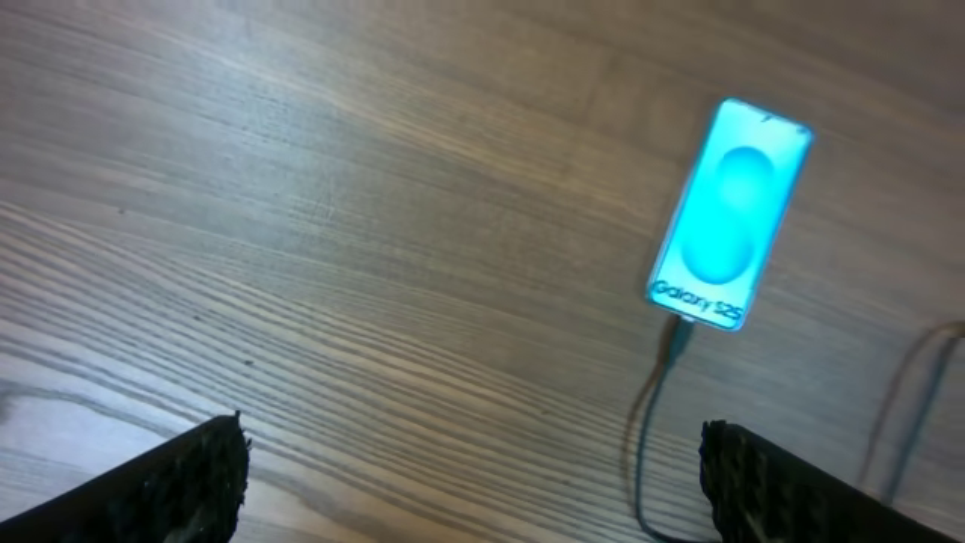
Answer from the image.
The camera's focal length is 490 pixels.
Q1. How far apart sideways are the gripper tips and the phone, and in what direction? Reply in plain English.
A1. 0.164 meters right, approximately.

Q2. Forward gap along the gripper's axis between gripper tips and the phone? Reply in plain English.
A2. About 0.239 meters.

